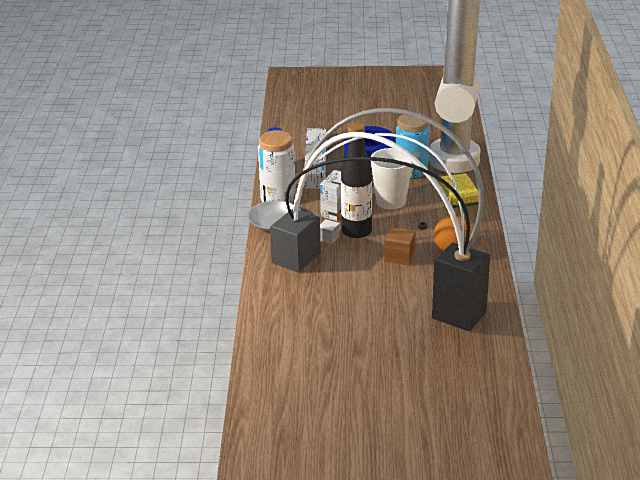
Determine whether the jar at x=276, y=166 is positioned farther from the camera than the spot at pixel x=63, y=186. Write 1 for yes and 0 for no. 0
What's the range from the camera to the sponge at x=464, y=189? 2.48 m.
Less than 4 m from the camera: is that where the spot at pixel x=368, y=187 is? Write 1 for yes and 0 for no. 1
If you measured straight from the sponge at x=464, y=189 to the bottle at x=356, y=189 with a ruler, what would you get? 0.28 m.
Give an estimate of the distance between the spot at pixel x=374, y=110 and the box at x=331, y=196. 0.32 m.
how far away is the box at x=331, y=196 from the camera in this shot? 2.41 m.
